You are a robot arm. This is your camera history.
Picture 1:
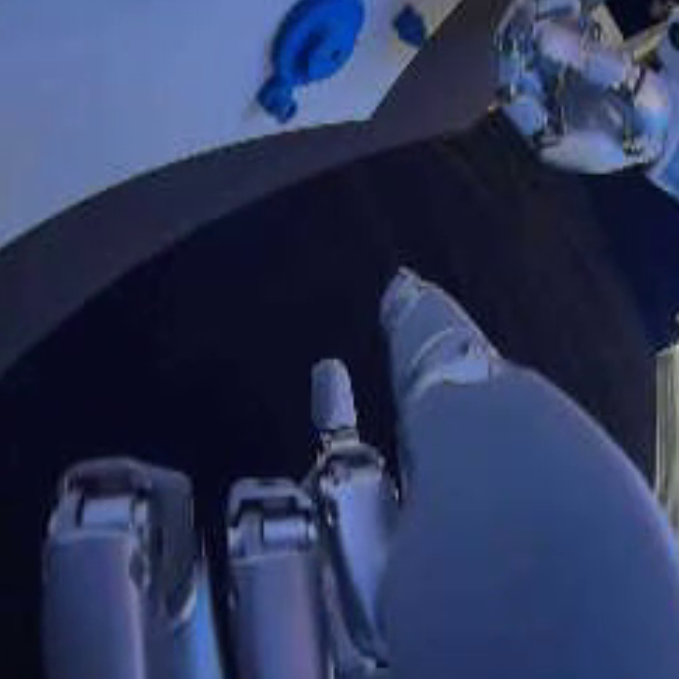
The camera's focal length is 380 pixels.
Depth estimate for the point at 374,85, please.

32.8 cm

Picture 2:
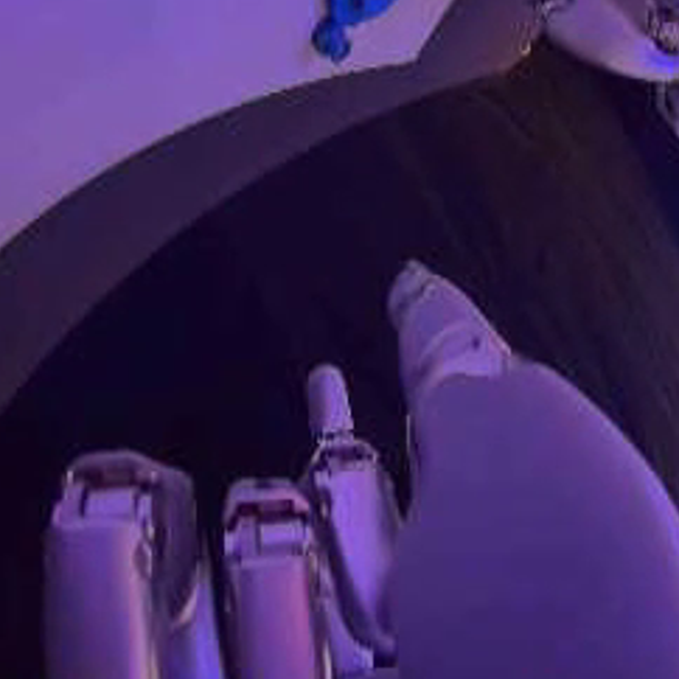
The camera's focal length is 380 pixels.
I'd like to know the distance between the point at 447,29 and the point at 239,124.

25.5 cm

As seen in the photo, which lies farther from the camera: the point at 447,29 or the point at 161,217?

the point at 447,29

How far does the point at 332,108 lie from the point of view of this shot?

34.7 cm

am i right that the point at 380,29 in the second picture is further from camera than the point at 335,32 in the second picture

yep

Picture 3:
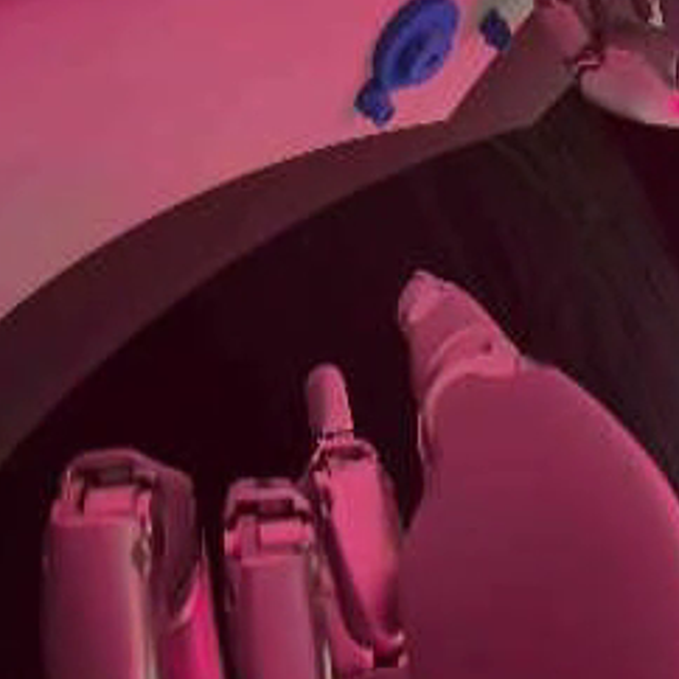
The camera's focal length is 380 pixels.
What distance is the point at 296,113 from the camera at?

21.4 cm

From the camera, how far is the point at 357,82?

22.9 cm

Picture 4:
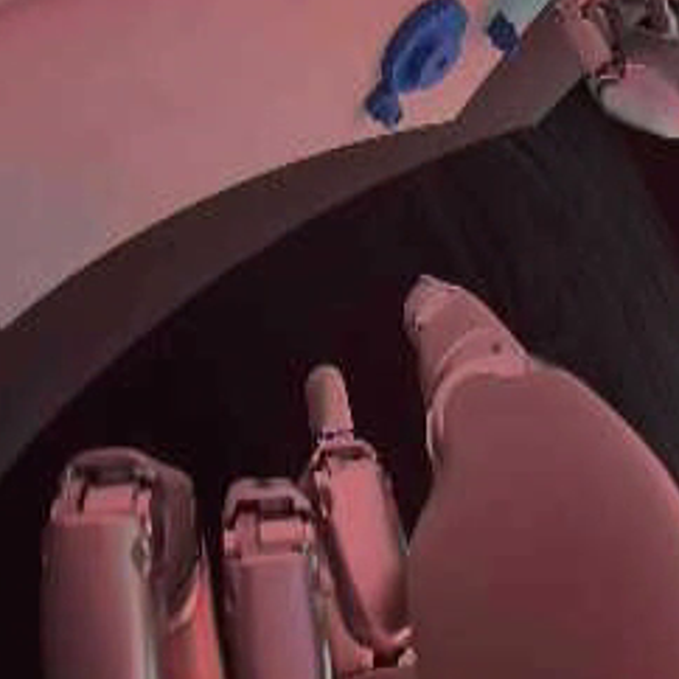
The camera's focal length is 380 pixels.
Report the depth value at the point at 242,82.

16.1 cm

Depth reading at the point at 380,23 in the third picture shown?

19.2 cm

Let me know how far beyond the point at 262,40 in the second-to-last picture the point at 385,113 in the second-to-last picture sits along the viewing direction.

8.7 cm

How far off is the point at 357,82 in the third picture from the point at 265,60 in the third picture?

8.3 cm

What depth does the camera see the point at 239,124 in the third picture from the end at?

26.3 cm

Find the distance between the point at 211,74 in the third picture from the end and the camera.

19.5 cm

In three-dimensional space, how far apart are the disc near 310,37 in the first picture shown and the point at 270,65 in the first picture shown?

2.9 cm

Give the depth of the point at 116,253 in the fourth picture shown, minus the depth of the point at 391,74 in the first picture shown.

-14.3 cm

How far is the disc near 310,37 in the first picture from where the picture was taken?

20.6 cm

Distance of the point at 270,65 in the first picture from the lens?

22.1 cm

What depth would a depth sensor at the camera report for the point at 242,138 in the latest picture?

19.3 cm

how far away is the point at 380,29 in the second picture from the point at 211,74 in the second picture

14.9 cm

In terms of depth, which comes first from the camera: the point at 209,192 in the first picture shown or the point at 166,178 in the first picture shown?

the point at 166,178 in the first picture shown

